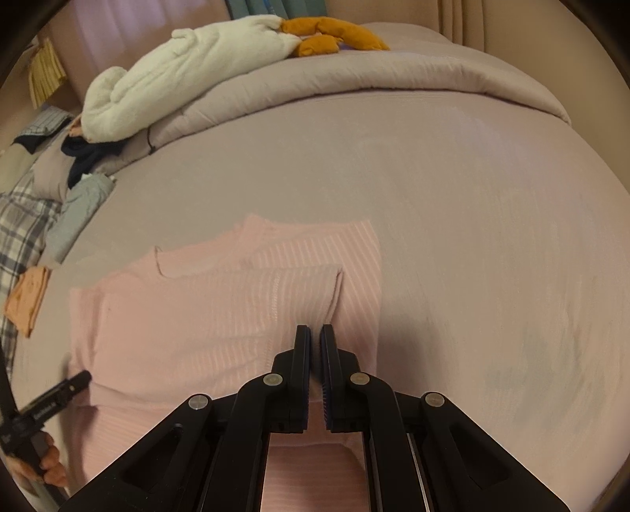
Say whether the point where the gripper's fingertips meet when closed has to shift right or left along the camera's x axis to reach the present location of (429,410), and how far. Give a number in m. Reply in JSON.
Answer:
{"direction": "right", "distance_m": 0.033}

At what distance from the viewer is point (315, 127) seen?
0.312 m

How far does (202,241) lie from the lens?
227 mm

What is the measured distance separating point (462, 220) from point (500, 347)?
0.383 ft

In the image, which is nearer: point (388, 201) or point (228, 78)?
point (388, 201)

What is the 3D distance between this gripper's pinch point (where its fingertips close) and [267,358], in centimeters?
4.0

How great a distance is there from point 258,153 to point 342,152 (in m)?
0.118

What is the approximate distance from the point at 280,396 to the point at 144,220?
33.7 cm

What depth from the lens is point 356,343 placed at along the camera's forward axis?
14.7 cm

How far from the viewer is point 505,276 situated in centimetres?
15.4

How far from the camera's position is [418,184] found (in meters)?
0.219

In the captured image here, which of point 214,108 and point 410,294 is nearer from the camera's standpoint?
point 410,294

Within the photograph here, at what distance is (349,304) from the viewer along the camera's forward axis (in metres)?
0.161

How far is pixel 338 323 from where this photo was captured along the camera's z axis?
0.154 metres

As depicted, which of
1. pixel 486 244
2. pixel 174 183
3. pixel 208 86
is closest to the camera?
pixel 486 244

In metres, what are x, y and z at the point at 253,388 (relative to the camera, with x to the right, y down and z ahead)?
(-0.019, 0.037, 0.069)

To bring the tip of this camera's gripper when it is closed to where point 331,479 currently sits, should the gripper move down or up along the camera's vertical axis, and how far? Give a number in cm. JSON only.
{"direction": "down", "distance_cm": 9.0}

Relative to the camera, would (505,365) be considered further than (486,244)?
No

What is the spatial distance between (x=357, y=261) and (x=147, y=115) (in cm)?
52.0

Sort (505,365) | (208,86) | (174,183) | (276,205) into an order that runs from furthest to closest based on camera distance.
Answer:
1. (208,86)
2. (174,183)
3. (276,205)
4. (505,365)

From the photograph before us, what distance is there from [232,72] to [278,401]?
1.888 ft

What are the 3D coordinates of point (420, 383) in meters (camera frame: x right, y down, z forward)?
(0.067, 0.071, 0.132)

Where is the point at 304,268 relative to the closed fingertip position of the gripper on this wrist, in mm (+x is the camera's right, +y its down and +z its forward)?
(-9, -38, 49)

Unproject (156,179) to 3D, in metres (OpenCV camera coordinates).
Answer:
(-0.281, -0.163, 0.342)

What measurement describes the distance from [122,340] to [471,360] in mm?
304

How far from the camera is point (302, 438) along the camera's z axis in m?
0.123

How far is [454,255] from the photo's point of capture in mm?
173
